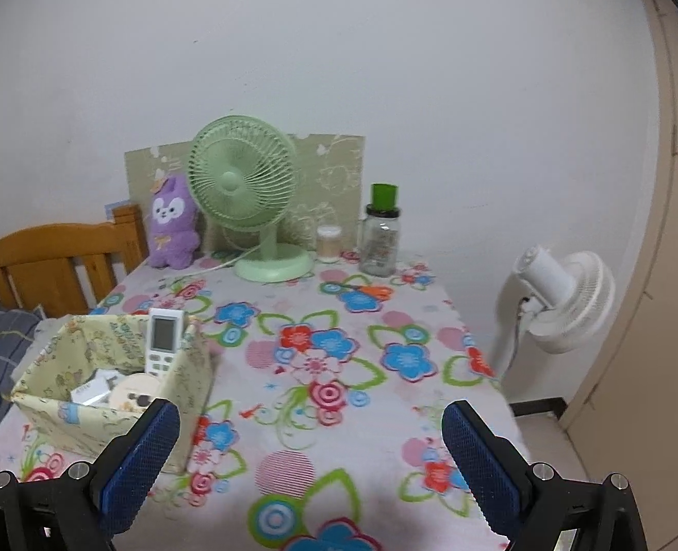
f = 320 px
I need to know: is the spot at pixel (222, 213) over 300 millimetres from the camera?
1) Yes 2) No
1) Yes
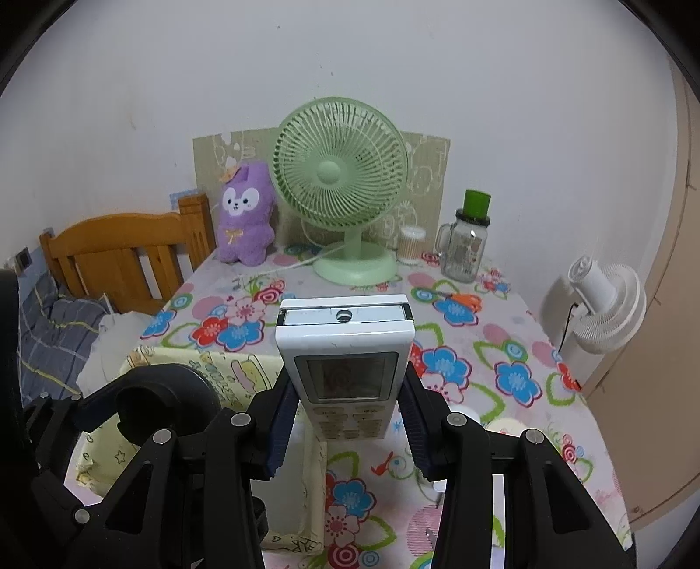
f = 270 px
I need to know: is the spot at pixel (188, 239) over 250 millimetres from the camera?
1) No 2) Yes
2) Yes
